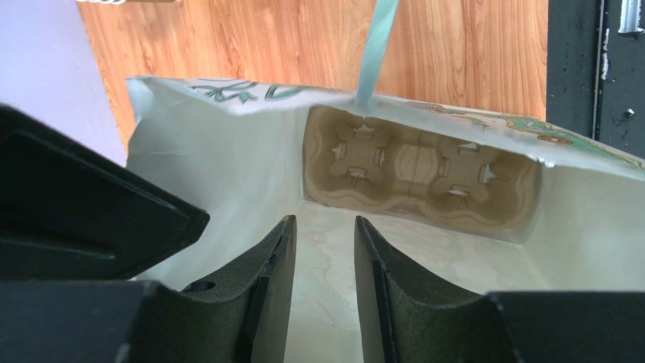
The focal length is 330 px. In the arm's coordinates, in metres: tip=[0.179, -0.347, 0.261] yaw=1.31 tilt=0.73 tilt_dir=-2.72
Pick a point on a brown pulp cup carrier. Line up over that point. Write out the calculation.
Brown pulp cup carrier: pixel (416, 170)
Where the gripper would land: (426, 148)
Error right in the picture ≈ -0.006 m
Error up in the picture ≈ -0.021 m
Picture right, in the arm's axes = (cos(yaw), sin(yaw)) = (cos(1.31), sin(1.31)) = (0.258, 0.966)
Picture up, in the arm's axes = (-sin(yaw), cos(yaw)) = (-0.966, 0.258)
Move = error right × picture right + error up × picture up = -0.006 × (0.258, 0.966) + (-0.021) × (-0.966, 0.258) = (0.019, -0.011) m
Goal = tip + move = (0.179, -0.347) + (0.019, -0.011) = (0.198, -0.358) m
Distance to move = √(0.019² + (-0.011)²) = 0.022 m
Lined up before moving (within 0.02 m)? 0.022 ≥ 0.02, so no
